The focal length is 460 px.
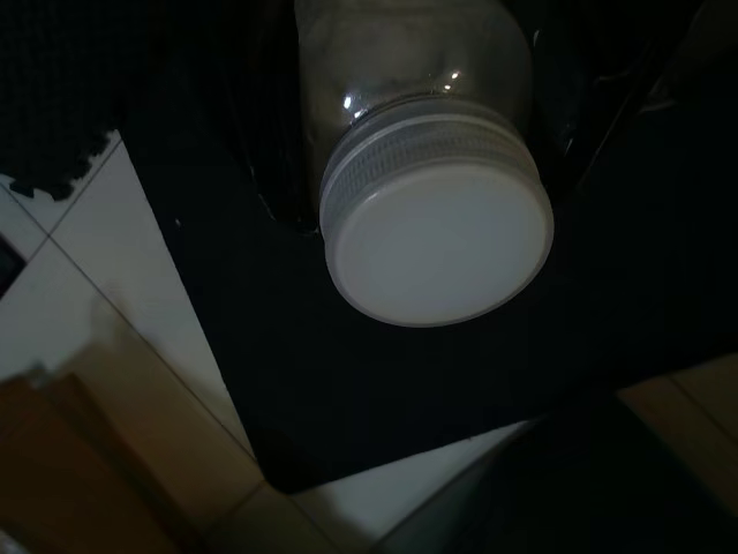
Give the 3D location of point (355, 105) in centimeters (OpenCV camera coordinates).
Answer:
(-0.2, -2.8, 7.0)

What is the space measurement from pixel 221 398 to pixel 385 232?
67.5cm

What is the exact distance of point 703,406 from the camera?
23.81 inches

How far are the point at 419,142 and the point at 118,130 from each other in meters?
0.717

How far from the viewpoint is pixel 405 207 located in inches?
2.49

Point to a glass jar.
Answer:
(432, 221)

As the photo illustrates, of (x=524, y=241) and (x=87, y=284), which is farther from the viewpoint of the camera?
(x=87, y=284)

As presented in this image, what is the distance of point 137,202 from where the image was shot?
2.146 ft

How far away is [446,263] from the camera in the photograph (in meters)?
0.072

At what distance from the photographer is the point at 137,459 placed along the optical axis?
0.736 metres

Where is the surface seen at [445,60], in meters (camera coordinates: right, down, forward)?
(0.012, -0.034, 0.068)

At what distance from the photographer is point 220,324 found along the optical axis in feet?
2.151

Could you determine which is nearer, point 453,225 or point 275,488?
point 453,225

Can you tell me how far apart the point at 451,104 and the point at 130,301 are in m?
0.716

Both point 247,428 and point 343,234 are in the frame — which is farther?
point 247,428

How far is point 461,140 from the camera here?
6.2cm

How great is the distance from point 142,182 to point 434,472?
0.586 m

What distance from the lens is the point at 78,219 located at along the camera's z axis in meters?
0.672
